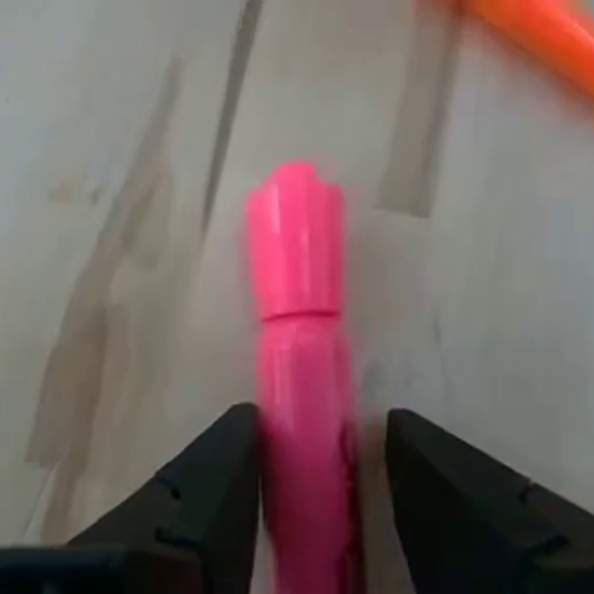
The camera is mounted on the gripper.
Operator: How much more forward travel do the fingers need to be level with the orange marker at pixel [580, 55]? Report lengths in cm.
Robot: approx. 3.5 cm
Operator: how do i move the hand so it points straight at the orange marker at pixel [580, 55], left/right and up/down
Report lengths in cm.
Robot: 5.2 cm to the right; 6.8 cm up
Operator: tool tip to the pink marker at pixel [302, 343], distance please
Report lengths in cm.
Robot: approx. 1.9 cm
